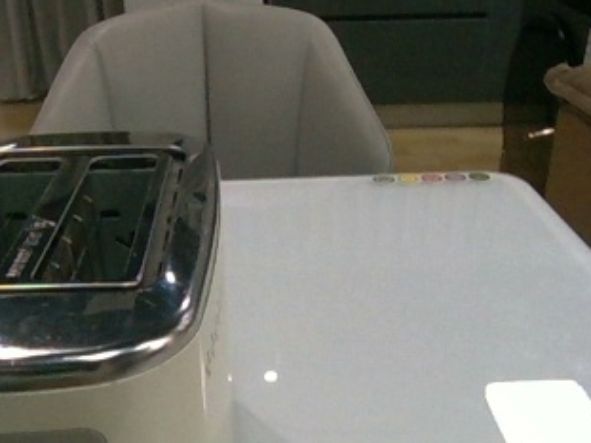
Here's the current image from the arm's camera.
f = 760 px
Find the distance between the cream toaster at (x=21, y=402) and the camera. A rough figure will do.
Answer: About 0.24 m
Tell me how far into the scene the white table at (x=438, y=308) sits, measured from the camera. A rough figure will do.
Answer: About 0.64 m
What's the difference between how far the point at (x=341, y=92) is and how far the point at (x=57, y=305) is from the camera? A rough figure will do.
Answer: About 0.75 m
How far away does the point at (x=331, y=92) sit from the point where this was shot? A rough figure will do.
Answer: About 1.03 m
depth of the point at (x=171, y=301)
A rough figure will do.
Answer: About 0.28 m
